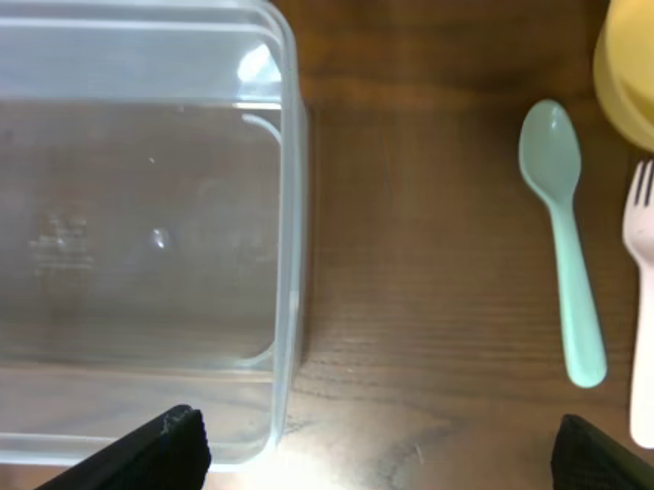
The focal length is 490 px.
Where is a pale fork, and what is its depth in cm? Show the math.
Pixel: (648, 196)
Endpoints: (647, 161), (647, 448)
Apparent size = 448 - 161 = 287 px
Real size ≈ 16.2 cm
Distance from the camera = focal length · real size / apparent size = 490 · 16.2 / 287 = 27.7 cm
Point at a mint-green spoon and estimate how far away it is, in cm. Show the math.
Pixel: (548, 137)
Endpoints: (542, 102), (578, 385)
Apparent size = √((578 - 542)² + (385 - 102)²) = 285 px
Real size ≈ 15.9 cm
Distance from the camera = focal length · real size / apparent size = 490 · 15.9 / 285 = 27.3 cm
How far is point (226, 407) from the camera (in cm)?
29.1
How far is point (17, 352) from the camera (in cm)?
29.5
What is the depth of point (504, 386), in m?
0.285
